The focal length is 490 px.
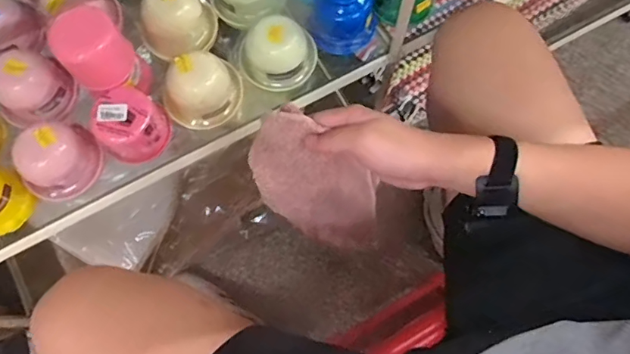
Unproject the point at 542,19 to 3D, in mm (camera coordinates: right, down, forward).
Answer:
(480, -333, 1039)

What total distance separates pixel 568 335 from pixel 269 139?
320 mm

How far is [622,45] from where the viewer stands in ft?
3.753

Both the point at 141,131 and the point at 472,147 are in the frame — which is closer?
the point at 472,147

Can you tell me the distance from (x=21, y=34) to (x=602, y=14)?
1.161 m

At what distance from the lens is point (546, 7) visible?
102.6 cm

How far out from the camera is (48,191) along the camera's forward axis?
564mm

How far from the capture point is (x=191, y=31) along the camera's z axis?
607 millimetres

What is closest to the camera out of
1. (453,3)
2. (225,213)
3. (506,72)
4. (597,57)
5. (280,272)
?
(506,72)

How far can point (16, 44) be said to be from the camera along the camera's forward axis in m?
0.608

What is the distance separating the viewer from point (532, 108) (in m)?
0.531

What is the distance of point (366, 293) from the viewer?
1012 mm

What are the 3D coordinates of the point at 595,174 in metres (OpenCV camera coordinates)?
(0.244, -0.002, 0.428)

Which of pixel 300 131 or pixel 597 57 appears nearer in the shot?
pixel 300 131

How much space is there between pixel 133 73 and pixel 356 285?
63.0 cm

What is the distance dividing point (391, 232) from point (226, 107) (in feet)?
1.853

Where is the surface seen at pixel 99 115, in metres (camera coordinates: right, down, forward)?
(-0.232, -0.066, 0.529)

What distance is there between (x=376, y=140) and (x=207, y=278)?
67.8cm

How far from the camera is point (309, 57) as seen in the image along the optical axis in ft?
1.986

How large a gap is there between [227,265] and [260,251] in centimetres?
7.2

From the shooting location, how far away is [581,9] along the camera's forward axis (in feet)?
3.593

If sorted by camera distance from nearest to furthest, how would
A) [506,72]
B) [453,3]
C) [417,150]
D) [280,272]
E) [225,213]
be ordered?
[417,150] < [506,72] < [453,3] < [225,213] < [280,272]
